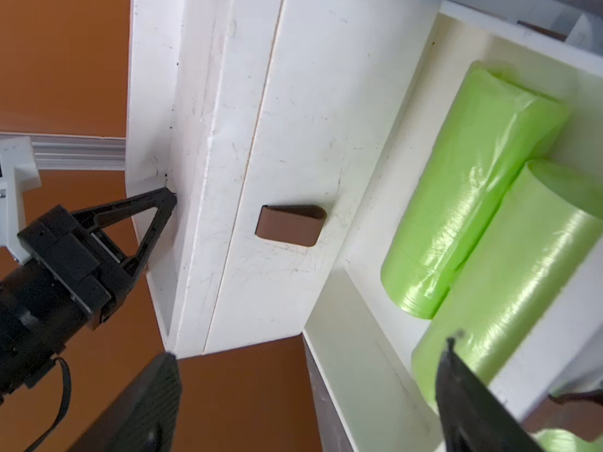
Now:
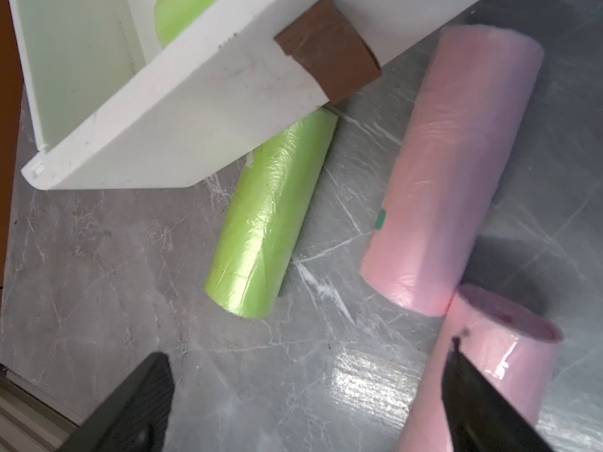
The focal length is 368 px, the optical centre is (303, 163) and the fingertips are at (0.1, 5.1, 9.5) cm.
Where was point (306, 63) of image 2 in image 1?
[554, 426]
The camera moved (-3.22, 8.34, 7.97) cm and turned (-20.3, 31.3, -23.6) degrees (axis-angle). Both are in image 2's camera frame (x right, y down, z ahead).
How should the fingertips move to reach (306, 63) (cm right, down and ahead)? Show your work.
Match in image 1: (554, 426)
Lens distortion: small, but non-square pixels can throw off triangulation
Depth by eye ~ 12.3 cm
Right of the camera ~ 0.1 cm
Down from the camera ~ -3.1 cm
From the fingertips = (right, down, depth) - fingertips = (0.1, -3.1, 12.3) - (0.1, 5.1, 9.5) = (0.0, -8.2, 2.8) cm
If I closed now, would that point be between the fingertips? no
